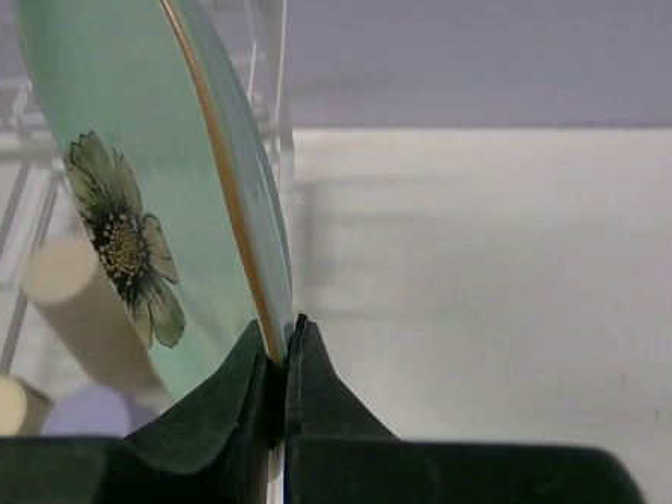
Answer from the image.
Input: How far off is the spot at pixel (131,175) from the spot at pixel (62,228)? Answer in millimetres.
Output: Estimated: 520 millimetres.
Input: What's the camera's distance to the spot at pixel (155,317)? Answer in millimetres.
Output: I'd say 238 millimetres.
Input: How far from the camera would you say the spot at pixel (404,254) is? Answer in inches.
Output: The camera is 24.0 inches from the spot at pixel (404,254).
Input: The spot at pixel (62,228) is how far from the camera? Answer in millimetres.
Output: Somewhere near 662 millimetres.
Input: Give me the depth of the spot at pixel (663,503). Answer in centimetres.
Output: The spot at pixel (663,503) sits about 46.3 centimetres away.
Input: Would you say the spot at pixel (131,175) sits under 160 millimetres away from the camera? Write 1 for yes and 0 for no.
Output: 0
